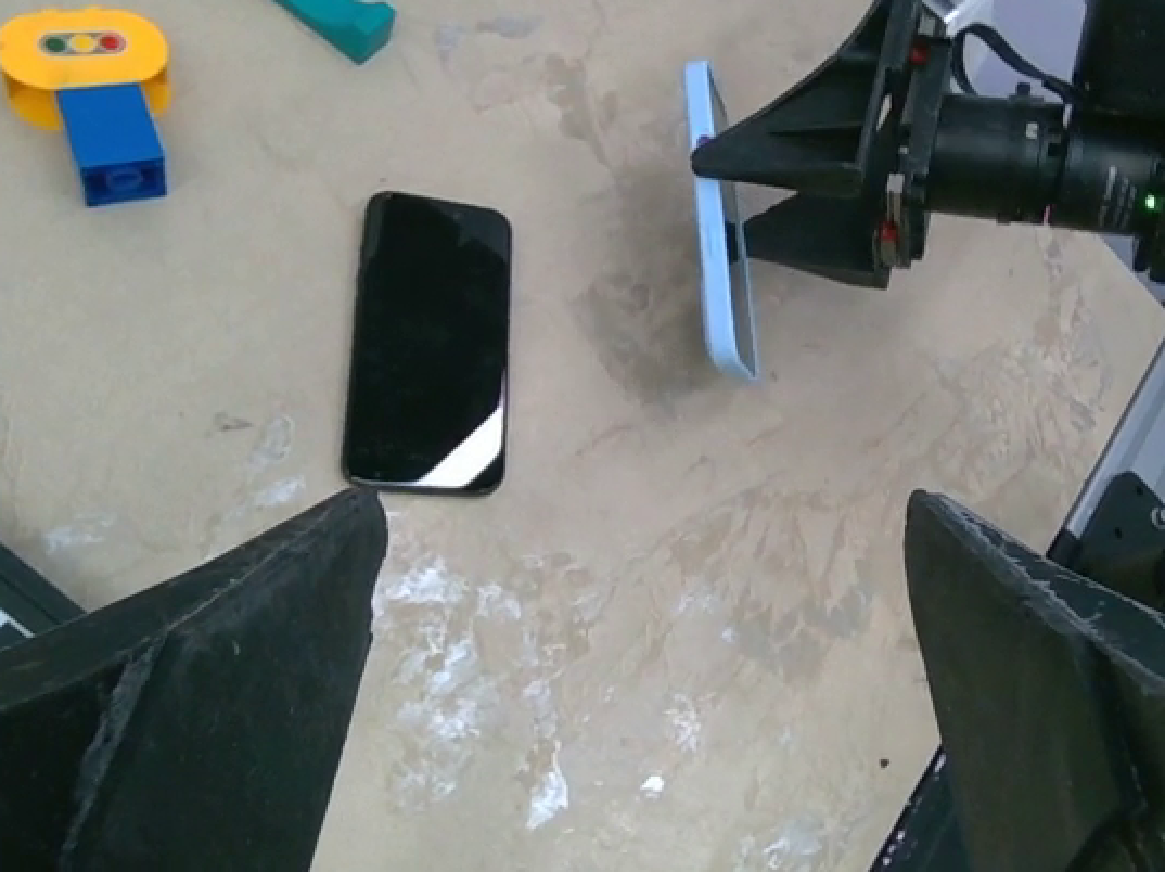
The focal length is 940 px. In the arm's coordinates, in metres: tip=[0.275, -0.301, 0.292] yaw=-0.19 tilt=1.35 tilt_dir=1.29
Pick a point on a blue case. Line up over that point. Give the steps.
Blue case: pixel (727, 296)
Where the gripper would land: (396, 714)
Offset right in the image ≈ 0.107 m
Offset up in the image ≈ 0.172 m
Image right, in the arm's axes = (cos(yaw), sin(yaw)) = (cos(-0.19), sin(-0.19)) = (0.982, -0.189)
Image up, in the arm's axes = (-sin(yaw), cos(yaw)) = (0.189, 0.982)
Move = offset right × image right + offset up × image up = 0.107 × (0.982, -0.189) + 0.172 × (0.189, 0.982) = (0.138, 0.149) m
New position = tip + move = (0.275, -0.301) + (0.138, 0.149) = (0.413, -0.152) m
Length of the move = √(0.138² + 0.149²) = 0.203 m
Already lined up (within 0.02 m)? 0.203 ≥ 0.02, so no
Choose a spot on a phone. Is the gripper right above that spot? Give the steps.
Phone: pixel (432, 302)
Where the gripper would land: (396, 714)
Offset right in the image ≈ -0.011 m (measured parallel to the ground, though from here the point appears right of the landing spot)
Offset up in the image ≈ 0.181 m
Image right, in the arm's axes = (cos(yaw), sin(yaw)) = (cos(-0.19), sin(-0.19)) = (0.982, -0.189)
Image up, in the arm's axes = (-sin(yaw), cos(yaw)) = (0.189, 0.982)
Move = offset right × image right + offset up × image up = -0.011 × (0.982, -0.189) + 0.181 × (0.189, 0.982) = (0.023, 0.180) m
New position = tip + move = (0.275, -0.301) + (0.023, 0.180) = (0.298, -0.121) m
Length of the move = √(0.023² + 0.180²) = 0.181 m
Lined up (within 0.02 m)? 0.181 ≥ 0.02, so no
